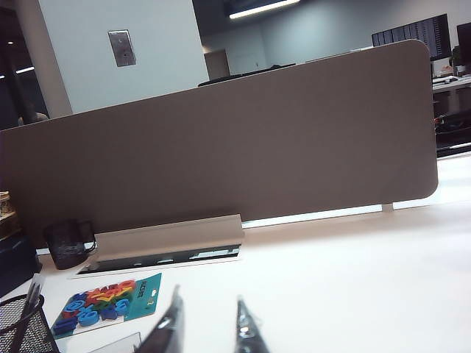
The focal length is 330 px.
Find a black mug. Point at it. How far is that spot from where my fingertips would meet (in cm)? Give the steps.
Where the fingertips would meet: at (208, 305), depth ~ 9.6 cm
Black mug: at (64, 237), depth ~ 78.6 cm
Ahead = object depth - fingertip depth = 78.6 - 9.6 = 69.0 cm
Right of the fingertips ~ -40.1 cm
Down from the fingertips ~ 10.7 cm
Distance = sqrt(ahead**2 + right**2 + down**2) = sqrt(69.0**2 + (-40.1)**2 + 10.7**2) = 80.5 cm
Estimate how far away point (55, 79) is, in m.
2.044
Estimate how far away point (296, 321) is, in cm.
45.1
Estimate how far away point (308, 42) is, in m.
4.819
